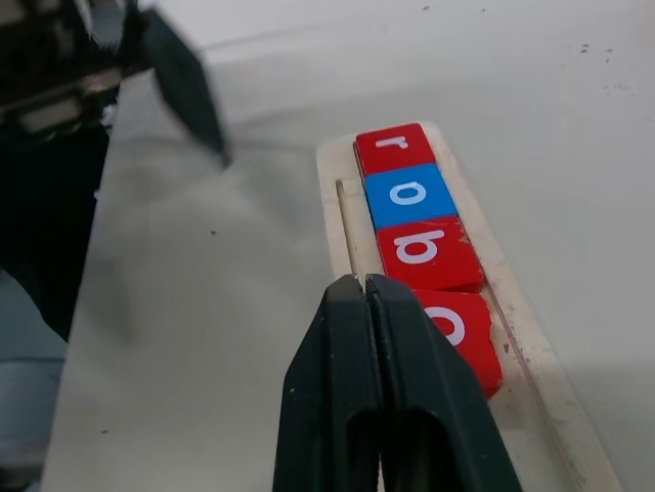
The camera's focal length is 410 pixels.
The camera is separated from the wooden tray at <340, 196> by 7.1 inches.
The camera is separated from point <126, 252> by 7.2 inches.
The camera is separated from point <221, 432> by 4.9 inches.
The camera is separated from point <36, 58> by 5.0 inches.
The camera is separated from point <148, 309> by 6.3 inches.
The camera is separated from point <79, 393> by 5.6 inches.
